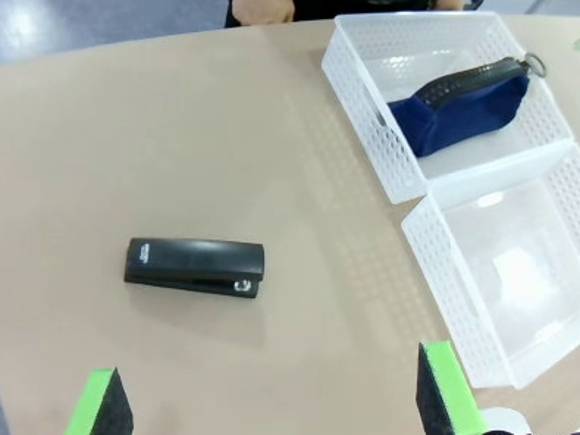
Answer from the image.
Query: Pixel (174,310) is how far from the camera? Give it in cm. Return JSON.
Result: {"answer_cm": 45.0}
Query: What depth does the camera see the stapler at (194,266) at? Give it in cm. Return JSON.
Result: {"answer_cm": 42.1}
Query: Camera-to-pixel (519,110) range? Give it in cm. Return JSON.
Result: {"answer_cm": 69.3}
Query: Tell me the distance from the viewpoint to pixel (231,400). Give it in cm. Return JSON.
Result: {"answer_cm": 43.6}
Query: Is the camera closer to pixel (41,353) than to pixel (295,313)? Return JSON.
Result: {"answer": true}
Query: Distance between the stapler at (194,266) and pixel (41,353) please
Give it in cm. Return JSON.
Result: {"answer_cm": 14.8}
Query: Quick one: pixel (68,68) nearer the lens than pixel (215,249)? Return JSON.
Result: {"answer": false}
